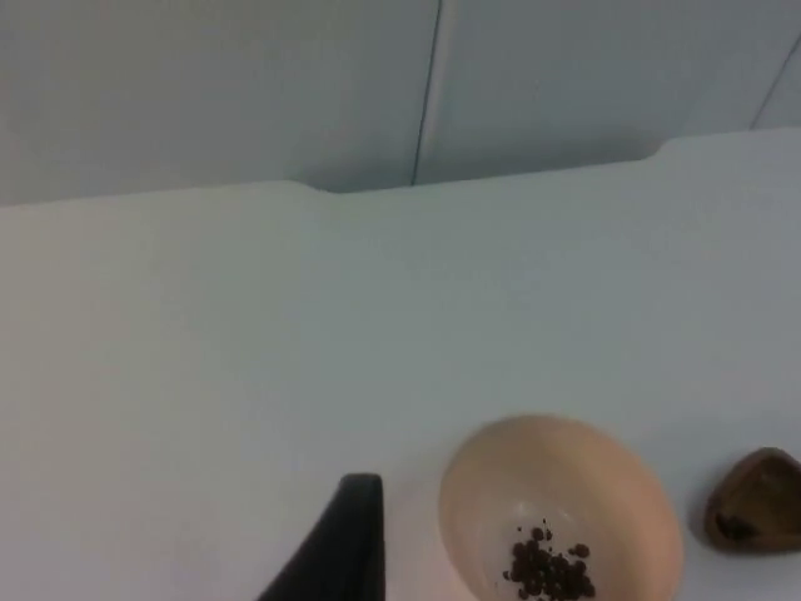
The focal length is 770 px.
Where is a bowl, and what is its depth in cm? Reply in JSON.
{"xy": [530, 472], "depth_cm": 51.8}
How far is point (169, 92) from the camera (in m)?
0.622
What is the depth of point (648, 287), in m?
0.687
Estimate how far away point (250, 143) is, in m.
0.683
